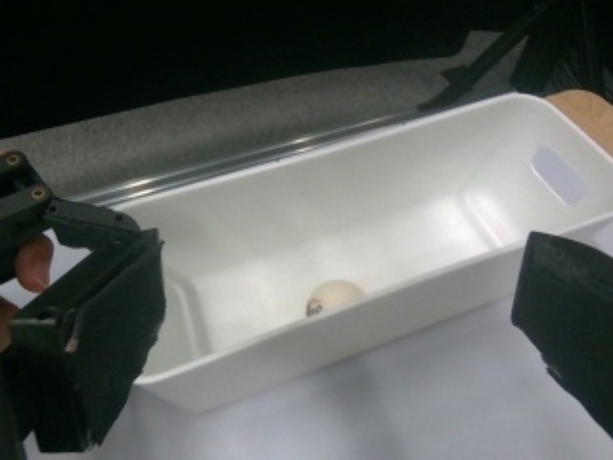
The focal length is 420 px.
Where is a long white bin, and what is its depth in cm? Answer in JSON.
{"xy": [399, 211], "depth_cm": 31.7}
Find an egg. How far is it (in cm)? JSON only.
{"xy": [334, 292], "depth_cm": 25.0}
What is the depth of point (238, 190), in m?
0.239
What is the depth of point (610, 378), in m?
0.068
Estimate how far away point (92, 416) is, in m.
0.063
